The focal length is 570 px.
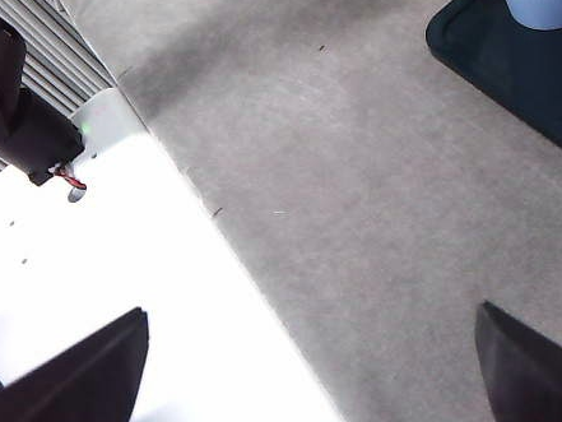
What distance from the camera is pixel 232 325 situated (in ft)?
1.214

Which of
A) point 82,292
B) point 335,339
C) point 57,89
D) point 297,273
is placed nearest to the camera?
point 335,339

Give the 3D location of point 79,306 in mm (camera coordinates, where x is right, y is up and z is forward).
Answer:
(-149, -71, 439)

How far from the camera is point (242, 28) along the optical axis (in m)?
0.508

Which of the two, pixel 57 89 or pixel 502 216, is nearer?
pixel 502 216

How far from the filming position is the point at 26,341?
44.7 cm

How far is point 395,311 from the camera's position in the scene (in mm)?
325

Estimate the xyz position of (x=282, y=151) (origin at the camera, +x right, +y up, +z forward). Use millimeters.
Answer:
(1, 44, 420)

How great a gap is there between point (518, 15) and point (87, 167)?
368mm

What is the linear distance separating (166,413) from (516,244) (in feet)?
0.760

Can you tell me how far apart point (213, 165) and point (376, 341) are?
0.637ft

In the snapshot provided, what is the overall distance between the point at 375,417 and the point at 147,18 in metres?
0.454

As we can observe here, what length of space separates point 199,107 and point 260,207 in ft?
0.421

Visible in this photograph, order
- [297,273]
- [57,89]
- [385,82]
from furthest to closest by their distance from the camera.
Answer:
[57,89]
[385,82]
[297,273]

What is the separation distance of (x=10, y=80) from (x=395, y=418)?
1.193 feet

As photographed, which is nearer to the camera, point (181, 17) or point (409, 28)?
point (409, 28)

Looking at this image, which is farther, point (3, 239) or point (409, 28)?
point (3, 239)

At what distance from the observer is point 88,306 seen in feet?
1.427

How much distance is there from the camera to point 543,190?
1.041 ft

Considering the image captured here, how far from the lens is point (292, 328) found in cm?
35.0

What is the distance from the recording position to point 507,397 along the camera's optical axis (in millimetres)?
104

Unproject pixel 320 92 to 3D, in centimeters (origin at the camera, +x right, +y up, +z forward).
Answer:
(3.0, 9.0, 43.0)

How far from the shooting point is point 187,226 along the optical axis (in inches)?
16.81
